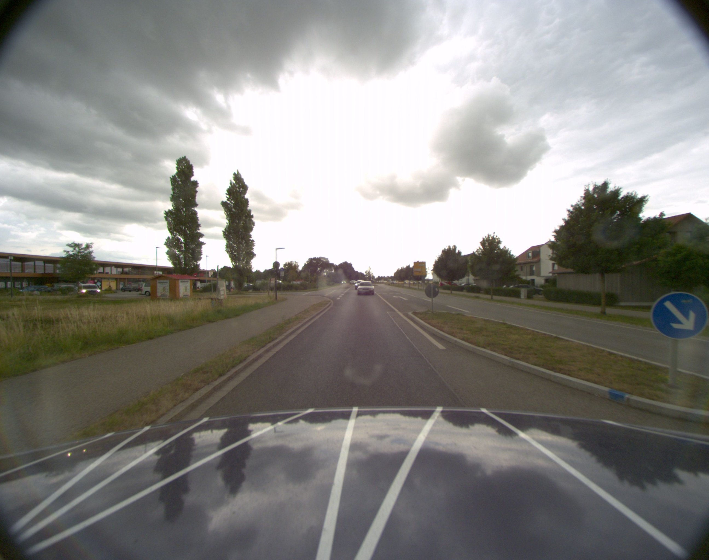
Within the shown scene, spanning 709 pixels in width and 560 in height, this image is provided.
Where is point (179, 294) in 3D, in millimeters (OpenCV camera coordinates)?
(-16727, 1149, 23551)

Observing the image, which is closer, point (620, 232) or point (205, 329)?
point (205, 329)

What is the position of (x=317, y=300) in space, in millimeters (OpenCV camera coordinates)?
(-3241, 1483, 20945)

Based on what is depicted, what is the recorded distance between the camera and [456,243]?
3787 cm

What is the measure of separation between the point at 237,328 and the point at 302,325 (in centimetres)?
235

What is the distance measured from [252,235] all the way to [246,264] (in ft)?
14.1

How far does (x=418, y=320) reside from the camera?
9608mm

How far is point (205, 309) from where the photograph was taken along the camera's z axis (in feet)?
36.4

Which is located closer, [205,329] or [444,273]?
[205,329]

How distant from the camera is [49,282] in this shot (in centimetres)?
5856

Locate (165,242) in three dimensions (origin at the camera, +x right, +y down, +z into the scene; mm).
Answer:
(-23177, -4917, 30352)

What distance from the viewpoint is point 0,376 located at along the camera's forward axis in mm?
4432

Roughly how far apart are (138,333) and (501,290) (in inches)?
1473

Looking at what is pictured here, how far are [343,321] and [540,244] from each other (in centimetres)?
6323

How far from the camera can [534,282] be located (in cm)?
5128

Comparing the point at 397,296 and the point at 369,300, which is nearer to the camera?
the point at 369,300

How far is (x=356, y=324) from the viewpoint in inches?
365

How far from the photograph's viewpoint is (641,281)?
19.1 meters

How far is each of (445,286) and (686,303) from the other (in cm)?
4282

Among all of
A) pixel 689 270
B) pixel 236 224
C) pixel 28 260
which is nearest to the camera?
pixel 689 270

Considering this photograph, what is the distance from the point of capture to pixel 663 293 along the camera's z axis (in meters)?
19.1

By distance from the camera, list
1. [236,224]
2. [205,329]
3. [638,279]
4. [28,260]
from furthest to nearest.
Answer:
[28,260]
[236,224]
[638,279]
[205,329]

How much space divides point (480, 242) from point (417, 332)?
21519 mm
